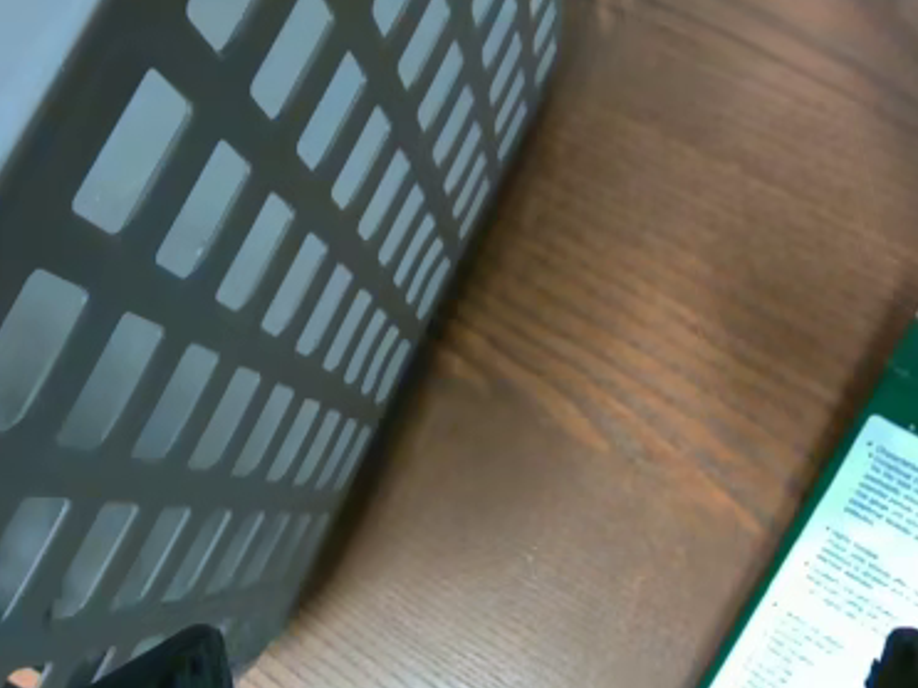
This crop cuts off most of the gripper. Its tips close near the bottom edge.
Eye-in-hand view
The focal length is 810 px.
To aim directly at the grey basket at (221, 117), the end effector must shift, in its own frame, up.
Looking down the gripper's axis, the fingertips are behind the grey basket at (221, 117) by 9 centimetres.
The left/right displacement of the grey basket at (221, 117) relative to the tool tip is 6 centimetres to the left.
